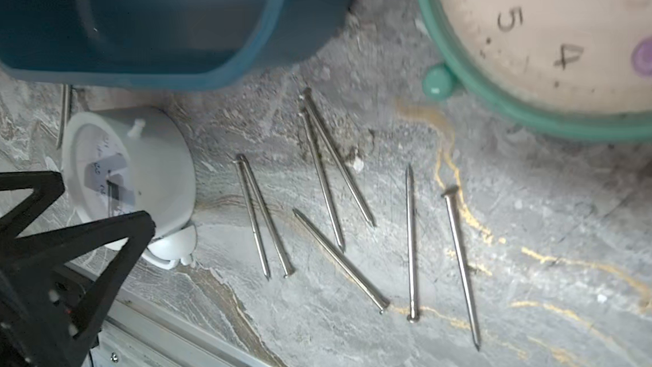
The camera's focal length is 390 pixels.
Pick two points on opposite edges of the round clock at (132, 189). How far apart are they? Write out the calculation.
Actual size ≈ 9.1 cm
Edges: (67, 193), (195, 186)
Size in the image = √((195 - 67)² + (193 - 186)²) = 128 px
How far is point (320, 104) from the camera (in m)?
0.203
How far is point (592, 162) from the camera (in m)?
0.149
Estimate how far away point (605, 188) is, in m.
0.149
